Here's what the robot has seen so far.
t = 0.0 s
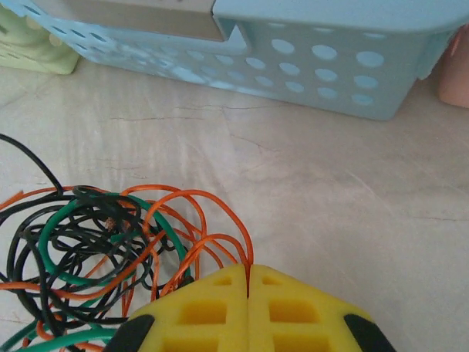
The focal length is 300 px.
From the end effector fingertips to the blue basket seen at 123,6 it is 9.3 centimetres.
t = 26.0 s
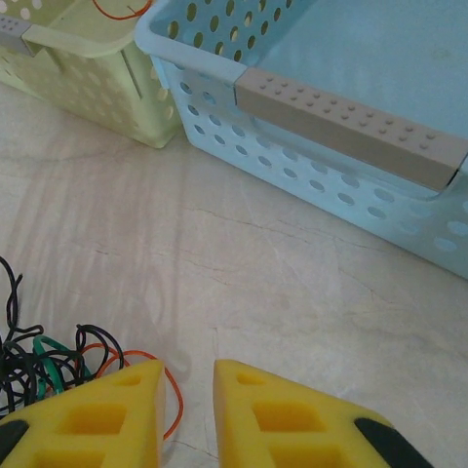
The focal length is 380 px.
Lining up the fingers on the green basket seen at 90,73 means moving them 5.3 centimetres left and 6.0 centimetres up.
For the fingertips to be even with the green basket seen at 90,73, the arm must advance 15.7 centimetres.
